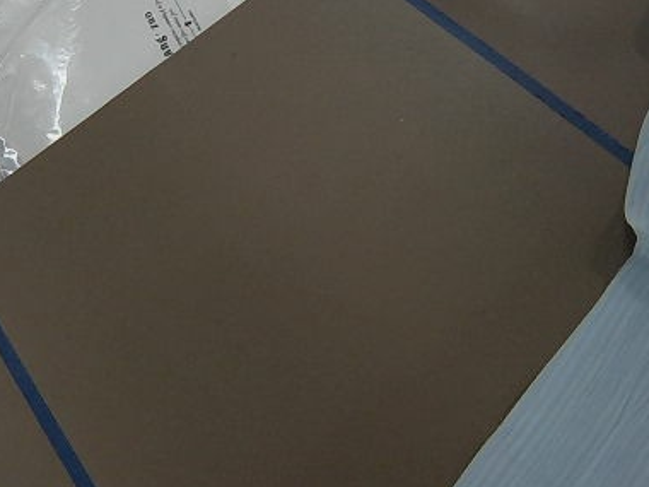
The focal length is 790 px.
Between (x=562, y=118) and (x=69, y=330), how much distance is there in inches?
14.56

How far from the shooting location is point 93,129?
0.615m

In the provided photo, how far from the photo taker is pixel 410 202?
0.544 m

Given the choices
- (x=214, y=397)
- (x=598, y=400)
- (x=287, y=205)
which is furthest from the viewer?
(x=287, y=205)

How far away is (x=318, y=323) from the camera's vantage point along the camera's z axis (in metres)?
0.518

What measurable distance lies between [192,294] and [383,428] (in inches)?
6.13

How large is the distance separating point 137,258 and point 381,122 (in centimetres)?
20.1

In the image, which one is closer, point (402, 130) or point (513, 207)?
point (513, 207)

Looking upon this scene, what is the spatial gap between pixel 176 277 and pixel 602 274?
0.906ft

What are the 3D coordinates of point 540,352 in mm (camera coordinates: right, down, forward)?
(128, 65, 490)

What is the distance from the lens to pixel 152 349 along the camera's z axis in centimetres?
52.7

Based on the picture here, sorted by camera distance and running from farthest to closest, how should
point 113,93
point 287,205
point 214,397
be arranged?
point 113,93
point 287,205
point 214,397

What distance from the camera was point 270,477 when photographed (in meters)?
0.482

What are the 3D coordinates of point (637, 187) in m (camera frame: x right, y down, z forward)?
(0.200, -0.037, 0.522)

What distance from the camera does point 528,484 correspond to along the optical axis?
459 mm

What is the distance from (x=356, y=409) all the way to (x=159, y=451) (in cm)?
12.5

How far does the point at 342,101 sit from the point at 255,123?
0.067 m

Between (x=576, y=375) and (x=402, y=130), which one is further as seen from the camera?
(x=402, y=130)

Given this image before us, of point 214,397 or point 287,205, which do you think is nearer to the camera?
point 214,397

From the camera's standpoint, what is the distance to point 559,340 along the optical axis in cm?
49.2

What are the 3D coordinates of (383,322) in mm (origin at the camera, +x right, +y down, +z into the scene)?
(37, 50, 512)

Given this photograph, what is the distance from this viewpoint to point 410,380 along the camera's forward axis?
494mm

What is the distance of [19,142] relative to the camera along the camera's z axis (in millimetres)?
726
